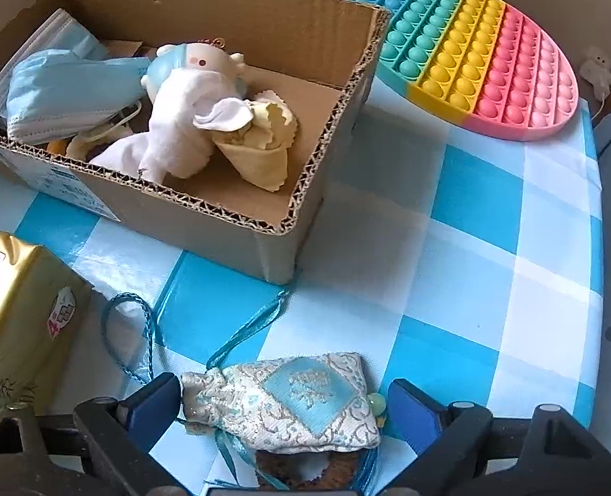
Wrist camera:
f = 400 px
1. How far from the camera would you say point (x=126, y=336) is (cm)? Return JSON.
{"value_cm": 17.0}
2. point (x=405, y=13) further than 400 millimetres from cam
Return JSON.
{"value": false}
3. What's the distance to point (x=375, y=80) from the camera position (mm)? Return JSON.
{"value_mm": 247}
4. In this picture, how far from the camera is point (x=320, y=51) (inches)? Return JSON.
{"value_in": 8.0}
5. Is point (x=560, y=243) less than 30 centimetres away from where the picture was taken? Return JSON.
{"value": true}
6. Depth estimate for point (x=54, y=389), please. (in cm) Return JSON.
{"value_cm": 15.3}
